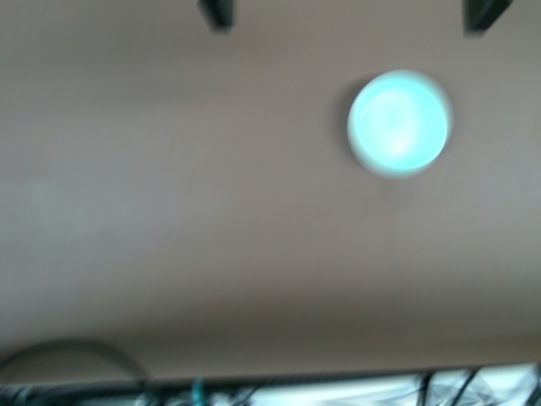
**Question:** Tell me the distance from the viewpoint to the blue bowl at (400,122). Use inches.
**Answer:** 20.4 inches

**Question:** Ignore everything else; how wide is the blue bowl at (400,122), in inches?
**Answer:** 4.9 inches

